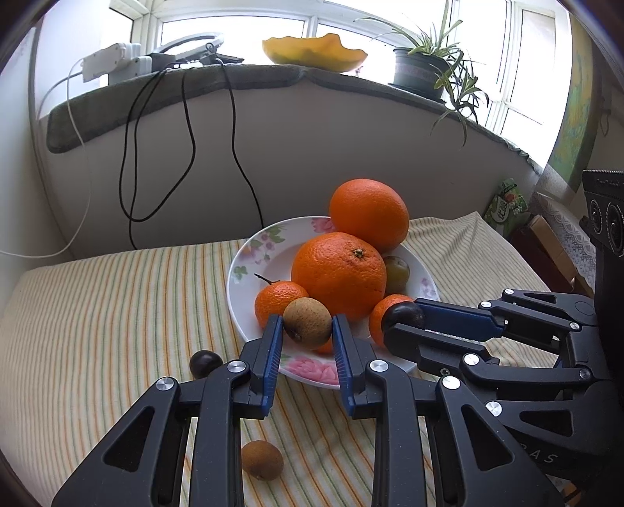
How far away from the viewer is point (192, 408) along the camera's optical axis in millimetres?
63

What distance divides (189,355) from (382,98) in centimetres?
45.1

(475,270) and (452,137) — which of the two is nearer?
(475,270)

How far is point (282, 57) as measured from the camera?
29.0 cm

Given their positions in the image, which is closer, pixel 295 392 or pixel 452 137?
pixel 295 392

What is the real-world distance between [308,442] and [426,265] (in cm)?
23.4

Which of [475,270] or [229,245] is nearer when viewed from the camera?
[229,245]

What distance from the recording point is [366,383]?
0.073m

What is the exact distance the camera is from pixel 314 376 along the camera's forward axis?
132mm

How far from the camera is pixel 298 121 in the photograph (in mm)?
324

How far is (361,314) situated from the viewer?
0.164 metres

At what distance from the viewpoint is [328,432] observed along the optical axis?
5.09 inches

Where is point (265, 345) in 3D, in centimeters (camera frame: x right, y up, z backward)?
(-1.7, -3.5, -9.2)

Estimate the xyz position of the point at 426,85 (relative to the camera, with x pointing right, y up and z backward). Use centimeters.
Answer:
(25.6, 37.3, -36.8)

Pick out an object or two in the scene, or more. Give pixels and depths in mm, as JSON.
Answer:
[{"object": "tan-brown fruit", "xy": [307, 321], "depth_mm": 114}, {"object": "cloth", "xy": [117, 312], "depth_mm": 164}, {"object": "white plate", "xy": [250, 269], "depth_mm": 195}]

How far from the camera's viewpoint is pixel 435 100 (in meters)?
0.385

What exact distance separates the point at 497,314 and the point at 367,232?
4.80 inches
